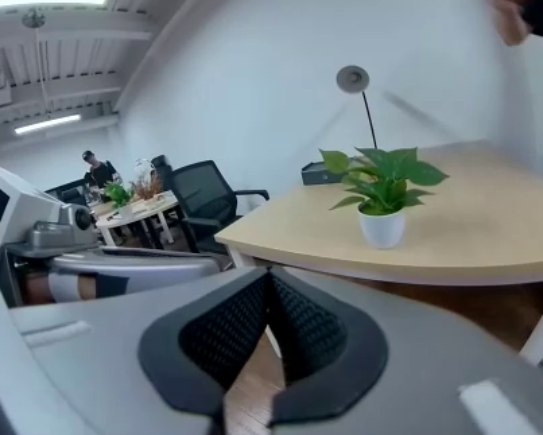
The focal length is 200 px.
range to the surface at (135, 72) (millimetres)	1911
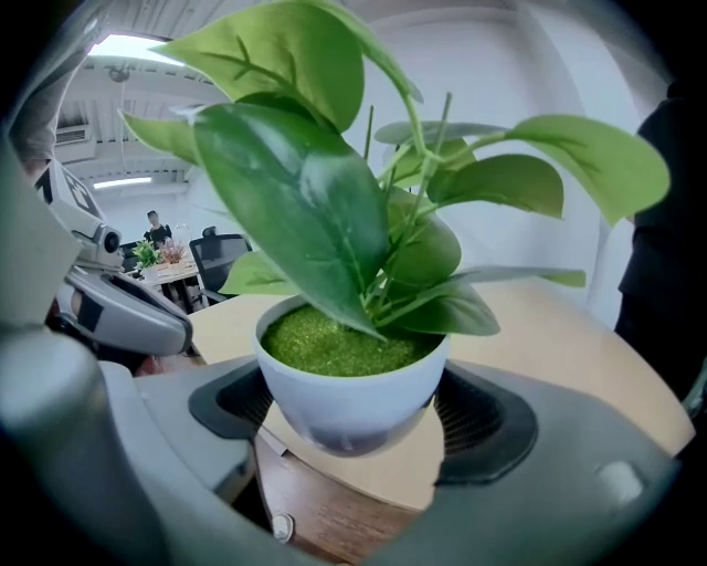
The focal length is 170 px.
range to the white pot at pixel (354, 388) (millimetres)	41
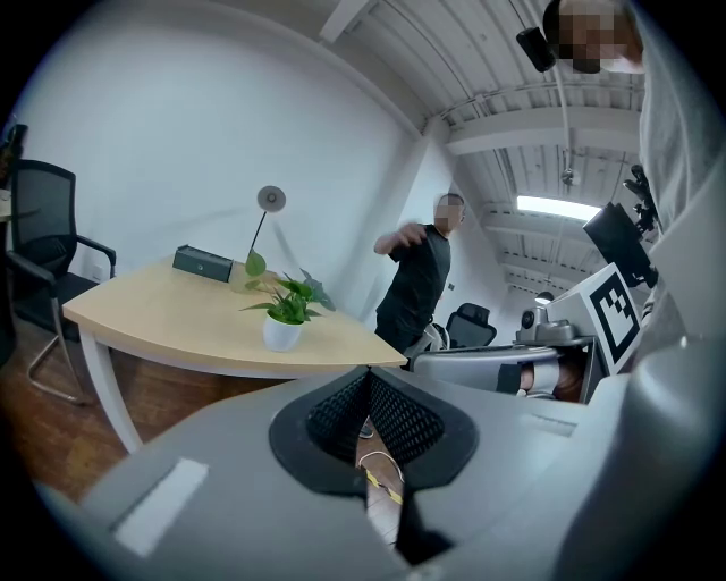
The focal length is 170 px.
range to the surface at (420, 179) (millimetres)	1431
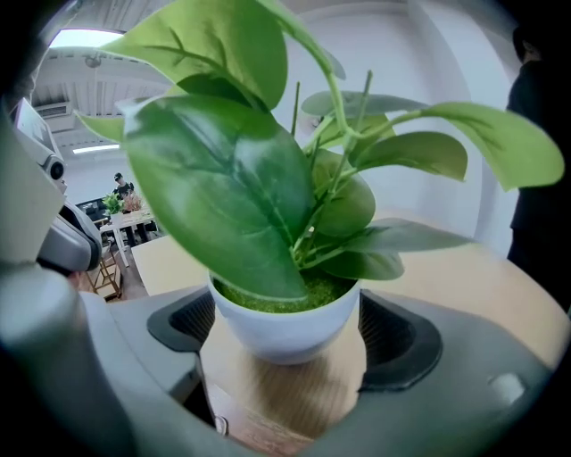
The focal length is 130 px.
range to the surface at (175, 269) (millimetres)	199
